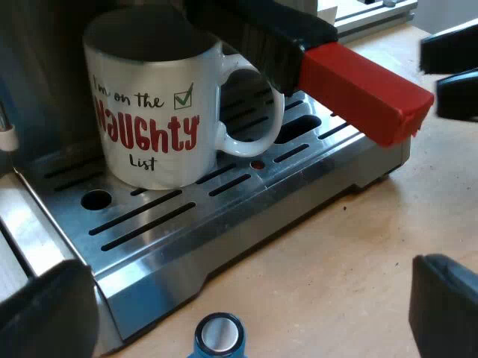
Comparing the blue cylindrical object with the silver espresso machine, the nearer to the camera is the blue cylindrical object.
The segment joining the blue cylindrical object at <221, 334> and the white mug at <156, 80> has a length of 5.5 in.
